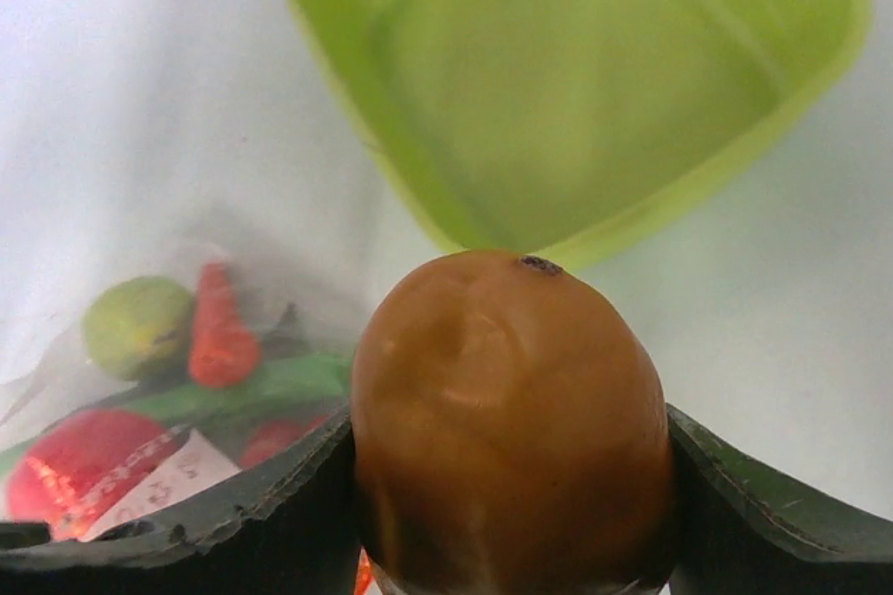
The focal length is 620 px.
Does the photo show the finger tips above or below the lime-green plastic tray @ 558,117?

below

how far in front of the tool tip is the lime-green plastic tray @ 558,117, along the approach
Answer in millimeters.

315 mm

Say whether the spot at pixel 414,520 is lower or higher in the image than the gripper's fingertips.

lower

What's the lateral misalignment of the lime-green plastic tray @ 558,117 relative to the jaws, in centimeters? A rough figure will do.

right 3 cm

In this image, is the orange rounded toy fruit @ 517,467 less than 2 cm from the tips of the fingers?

no

